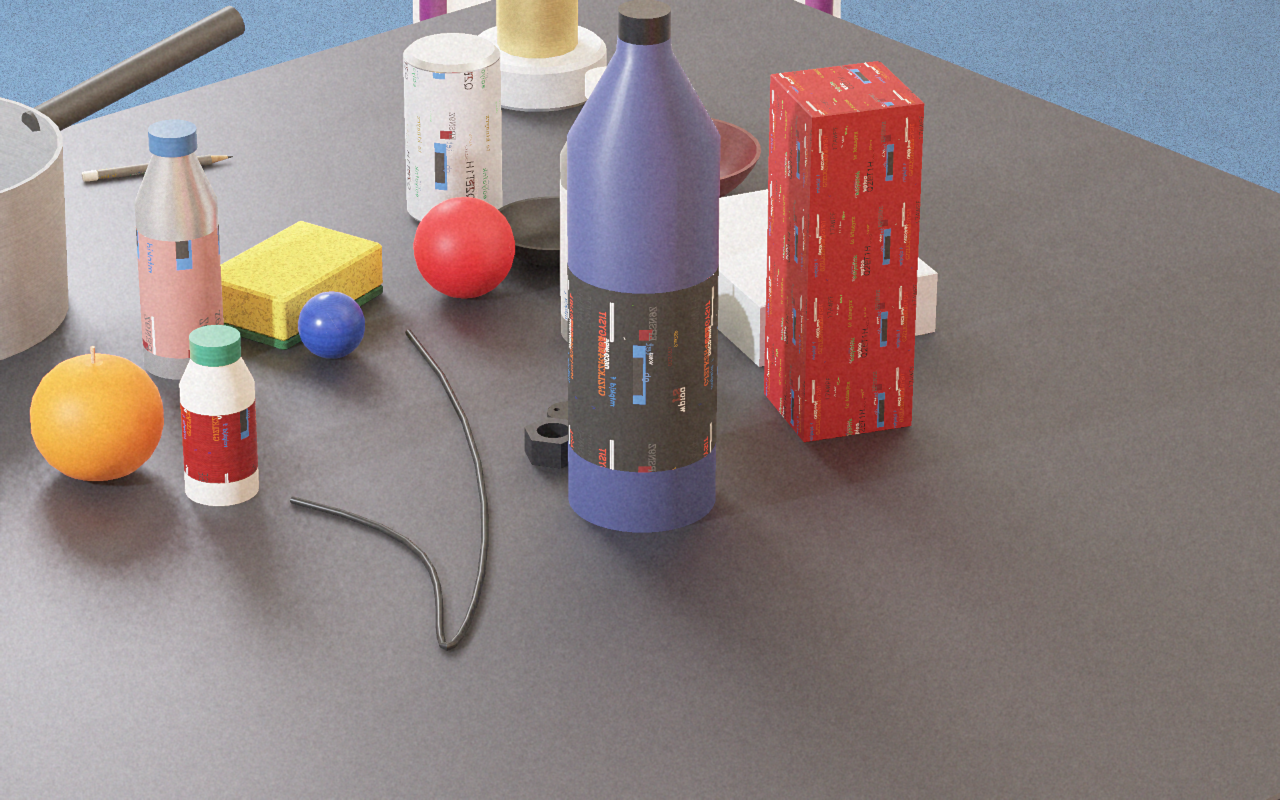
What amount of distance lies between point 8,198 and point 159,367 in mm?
142

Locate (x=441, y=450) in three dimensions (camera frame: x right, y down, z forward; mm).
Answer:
(-121, 31, 2398)

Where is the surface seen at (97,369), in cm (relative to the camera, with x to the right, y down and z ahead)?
(-32.2, -1.8, 233.1)

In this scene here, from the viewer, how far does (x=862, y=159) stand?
2.335 metres

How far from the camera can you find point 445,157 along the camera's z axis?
2663 millimetres

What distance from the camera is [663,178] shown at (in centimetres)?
220.5

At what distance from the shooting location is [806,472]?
2374 millimetres

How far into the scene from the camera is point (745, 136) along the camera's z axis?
9.045 feet

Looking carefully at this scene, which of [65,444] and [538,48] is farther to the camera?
[538,48]

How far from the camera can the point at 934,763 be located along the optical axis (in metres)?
2.079

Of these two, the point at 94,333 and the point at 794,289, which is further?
the point at 94,333

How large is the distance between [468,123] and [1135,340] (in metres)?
0.475

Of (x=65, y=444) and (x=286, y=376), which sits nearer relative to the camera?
(x=65, y=444)

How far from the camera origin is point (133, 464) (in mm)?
2341

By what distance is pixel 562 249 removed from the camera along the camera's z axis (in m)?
2.512

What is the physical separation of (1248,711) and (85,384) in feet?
2.326

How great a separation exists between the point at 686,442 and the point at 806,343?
0.429 feet
